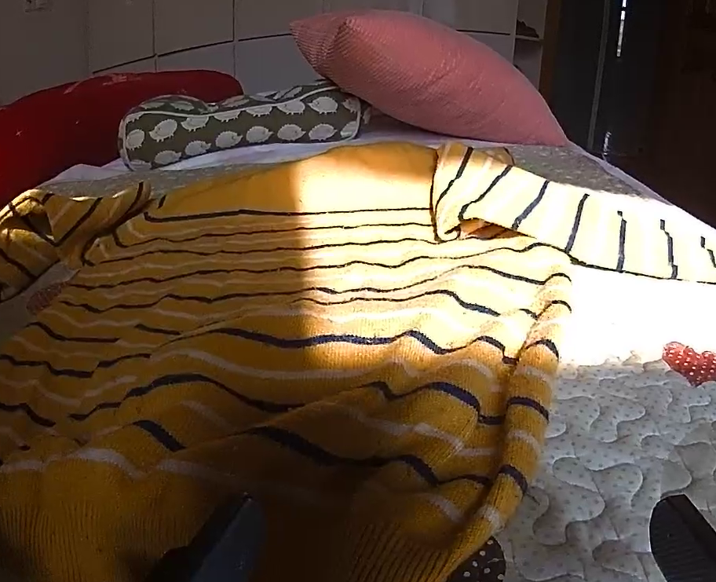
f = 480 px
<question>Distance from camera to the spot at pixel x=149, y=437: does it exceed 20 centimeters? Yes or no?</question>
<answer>no</answer>
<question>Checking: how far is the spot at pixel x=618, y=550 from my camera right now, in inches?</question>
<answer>approx. 5 inches</answer>
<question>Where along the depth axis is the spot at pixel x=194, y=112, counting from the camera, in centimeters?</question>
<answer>approx. 72 centimeters</answer>
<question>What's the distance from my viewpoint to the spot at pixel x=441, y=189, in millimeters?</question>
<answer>approx. 434 millimeters</answer>
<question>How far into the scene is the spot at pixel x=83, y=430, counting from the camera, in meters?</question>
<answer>approx. 0.19 meters</answer>
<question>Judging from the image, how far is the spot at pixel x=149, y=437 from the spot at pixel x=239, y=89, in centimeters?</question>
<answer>approx. 158 centimeters</answer>
